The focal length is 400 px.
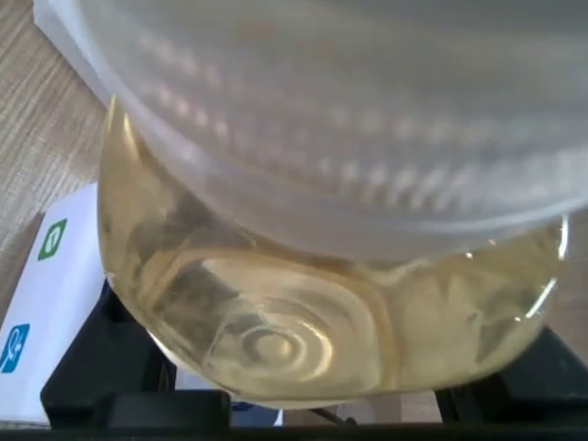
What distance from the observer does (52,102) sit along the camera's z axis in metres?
0.202

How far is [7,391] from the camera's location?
0.124m

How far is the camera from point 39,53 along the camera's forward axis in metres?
0.203

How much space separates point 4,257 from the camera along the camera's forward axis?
16.4cm

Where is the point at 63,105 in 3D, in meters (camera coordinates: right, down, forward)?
(-0.126, -0.063, 0.206)

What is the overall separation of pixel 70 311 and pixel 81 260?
0.065ft

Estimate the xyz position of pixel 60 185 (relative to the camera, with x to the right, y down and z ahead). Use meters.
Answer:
(-0.119, -0.018, 0.193)

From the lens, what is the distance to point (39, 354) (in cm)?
12.3

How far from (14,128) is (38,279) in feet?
0.279

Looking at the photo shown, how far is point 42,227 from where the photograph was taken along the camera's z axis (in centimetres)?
16.9

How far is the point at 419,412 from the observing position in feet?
1.286

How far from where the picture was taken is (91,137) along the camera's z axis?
0.215m

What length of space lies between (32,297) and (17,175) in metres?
0.068

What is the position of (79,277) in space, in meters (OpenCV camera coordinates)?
(-0.078, 0.021, 0.137)

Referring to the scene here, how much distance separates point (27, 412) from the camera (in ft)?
0.379
